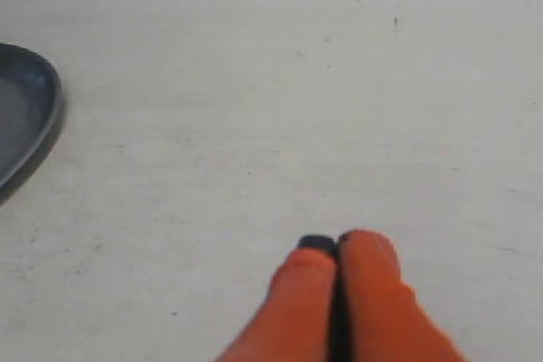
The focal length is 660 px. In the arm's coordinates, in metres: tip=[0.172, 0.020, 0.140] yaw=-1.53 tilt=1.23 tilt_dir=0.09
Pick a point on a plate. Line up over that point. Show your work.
Plate: pixel (39, 116)
Going straight down, the gripper lands: below the image
Offset right in the image ~ -0.231 m
Offset up in the image ~ 0.278 m
Image right, in the arm's axes = (cos(yaw), sin(yaw)) = (cos(-1.53), sin(-1.53)) = (0.041, -0.999)
Image up, in the arm's axes = (-sin(yaw), cos(yaw)) = (0.999, 0.041)
Move = offset right * image right + offset up * image up = -0.231 * (0.041, -0.999) + 0.278 * (0.999, 0.041) = (0.268, 0.242) m
New position = tip + move = (0.172, 0.020) + (0.268, 0.242) = (0.440, 0.262) m
Length of the move = sqrt(0.268**2 + 0.242**2) = 0.361 m
Lined up already (within 0.02 m)? 0.361 >= 0.02, so no
